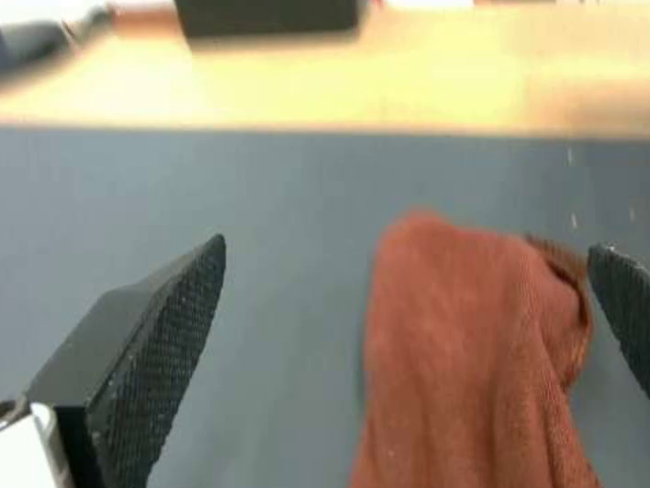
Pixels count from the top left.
> Tell me if the spot at column 103, row 157 is beyond 29 inches from the camera.
no
> Range to the spot at column 390, row 471? Roughly is fine.
7 inches
> Tell me how far into the scene the spot at column 630, row 102 sits, measured from the camera. Roughly is fine.
13 inches
> Work out how far the spot at column 477, row 467 is from the camera's viewpoint. Roughly is fine.
7 inches
> how far away is the spot at column 394, row 267 from the camera in this shot
Roughly is fine.
9 inches
